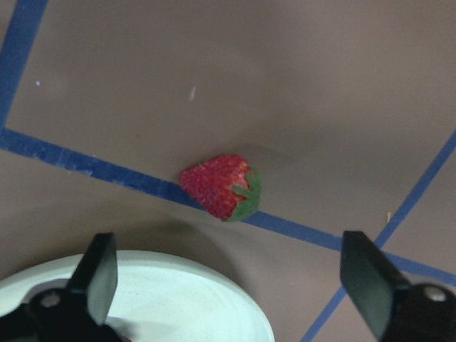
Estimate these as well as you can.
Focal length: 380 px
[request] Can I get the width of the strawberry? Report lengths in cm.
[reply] Around 3.3cm.
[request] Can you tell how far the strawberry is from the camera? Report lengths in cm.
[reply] Around 16.7cm.
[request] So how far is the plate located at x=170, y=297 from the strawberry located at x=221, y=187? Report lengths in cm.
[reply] Around 8.2cm.
